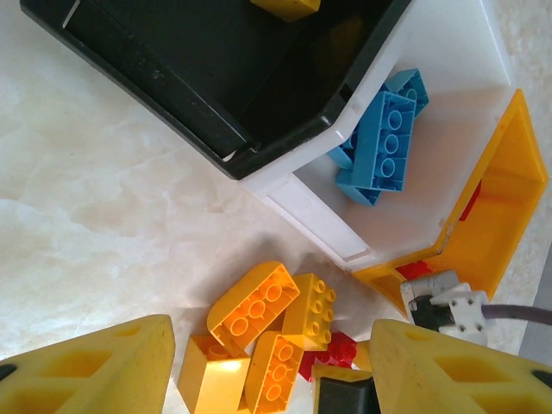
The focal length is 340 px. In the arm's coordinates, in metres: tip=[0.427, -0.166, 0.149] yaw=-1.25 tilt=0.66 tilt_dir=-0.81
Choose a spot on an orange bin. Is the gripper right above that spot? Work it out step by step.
Orange bin: pixel (509, 172)
Going straight down, the gripper lands at: (144, 233)
Offset right in the picture ≈ 0.317 m
Offset up in the picture ≈ 0.026 m
Picture right, in the arm's axes = (cos(yaw), sin(yaw)) = (cos(-1.25), sin(-1.25)) = (0.315, -0.949)
Picture up, in the arm's axes = (-sin(yaw), cos(yaw)) = (0.949, 0.315)
Move = offset right · picture right + offset up · picture up = 0.317 · (0.315, -0.949) + 0.026 · (0.949, 0.315) = (0.125, -0.293) m
Target = tip + move = (0.427, -0.166) + (0.125, -0.293) = (0.552, -0.459) m
Distance to move = √(0.125² + (-0.293)²) = 0.319 m
Lined up (within 0.02 m)? 0.319 ≥ 0.02, so no
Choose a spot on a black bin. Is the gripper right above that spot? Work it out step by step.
Black bin: pixel (172, 78)
Going straight down, the gripper lands at: (144, 233)
Offset right in the picture ≈ 0.006 m
Offset up in the picture ≈ 0.081 m
Picture right, in the arm's axes = (cos(yaw), sin(yaw)) = (cos(-1.25), sin(-1.25)) = (0.315, -0.949)
Picture up, in the arm's axes = (-sin(yaw), cos(yaw)) = (0.949, 0.315)
Move = offset right · picture right + offset up · picture up = 0.006 · (0.315, -0.949) + 0.081 · (0.949, 0.315) = (0.079, 0.020) m
Target = tip + move = (0.427, -0.166) + (0.079, 0.020) = (0.506, -0.146) m
Distance to move = √(0.079² + 0.020²) = 0.081 m
Lined up (within 0.02 m)? 0.081 ≥ 0.02, so no
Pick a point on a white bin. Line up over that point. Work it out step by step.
White bin: pixel (448, 112)
Going straight down, the gripper lands at: (144, 233)
Offset right in the picture ≈ 0.222 m
Offset up in the picture ≈ 0.077 m
Picture right, in the arm's axes = (cos(yaw), sin(yaw)) = (cos(-1.25), sin(-1.25)) = (0.315, -0.949)
Picture up, in the arm's axes = (-sin(yaw), cos(yaw)) = (0.949, 0.315)
Move = offset right · picture right + offset up · picture up = 0.222 · (0.315, -0.949) + 0.077 · (0.949, 0.315) = (0.143, -0.186) m
Target = tip + move = (0.427, -0.166) + (0.143, -0.186) = (0.570, -0.352) m
Distance to move = √(0.143² + (-0.186)²) = 0.235 m
Lined up to begin with (within 0.02 m)? 0.235 ≥ 0.02, so no
